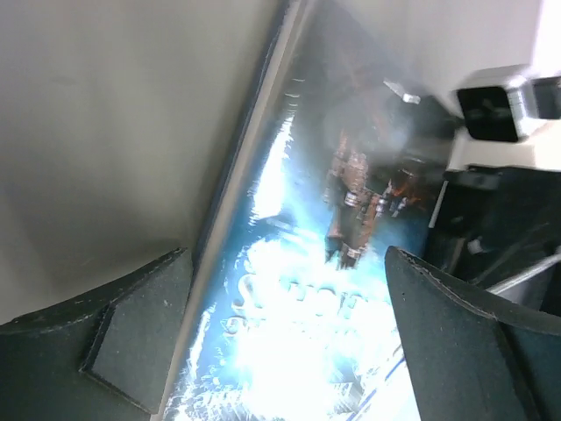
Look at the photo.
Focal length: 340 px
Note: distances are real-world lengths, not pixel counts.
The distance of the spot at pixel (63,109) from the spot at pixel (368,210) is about 17.7cm.
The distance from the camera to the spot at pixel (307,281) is 21.2cm.
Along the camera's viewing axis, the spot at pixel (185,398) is 17.2cm out.
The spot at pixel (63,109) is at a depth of 11.4cm.
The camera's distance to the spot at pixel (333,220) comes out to 21.6cm.
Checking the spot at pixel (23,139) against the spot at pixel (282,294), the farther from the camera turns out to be the spot at pixel (282,294).
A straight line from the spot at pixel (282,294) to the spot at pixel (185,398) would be 7.4cm long.
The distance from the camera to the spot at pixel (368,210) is 22.9cm.
